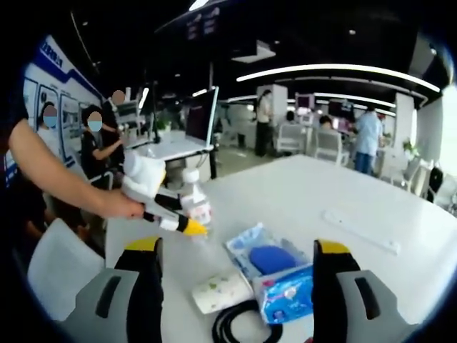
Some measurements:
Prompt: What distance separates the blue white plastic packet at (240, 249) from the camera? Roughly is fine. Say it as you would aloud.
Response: two hundred ninety-eight millimetres

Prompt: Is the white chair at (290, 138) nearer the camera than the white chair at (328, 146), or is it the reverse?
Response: the white chair at (328, 146)

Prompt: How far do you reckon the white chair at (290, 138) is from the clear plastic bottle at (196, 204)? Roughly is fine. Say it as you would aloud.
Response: two thousand nine hundred sixty-one millimetres

